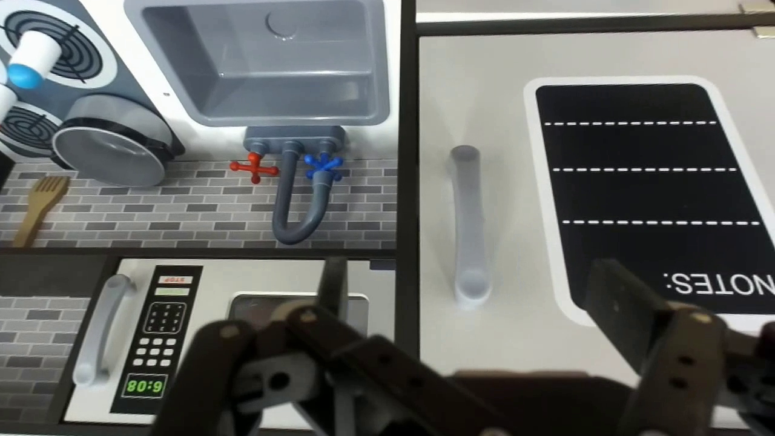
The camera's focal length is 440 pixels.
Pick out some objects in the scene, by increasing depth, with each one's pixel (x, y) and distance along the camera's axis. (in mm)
- white and blue shaker: [36, 53]; 456 mm
- gray toy sink: [227, 62]; 575 mm
- wooden fork: [48, 191]; 644 mm

